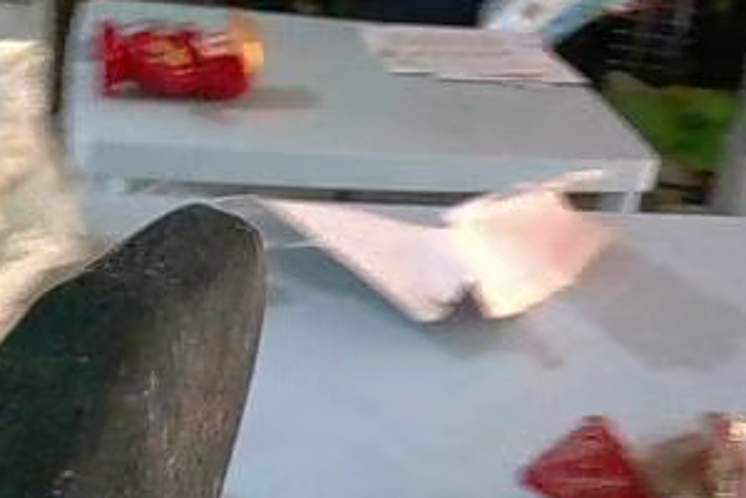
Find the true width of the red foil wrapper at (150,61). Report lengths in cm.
About 8 cm, judging by the image.
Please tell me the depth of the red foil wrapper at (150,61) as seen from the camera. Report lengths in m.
1.11 m, roughly.
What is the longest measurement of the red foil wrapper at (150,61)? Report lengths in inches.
Estimated 7 in.
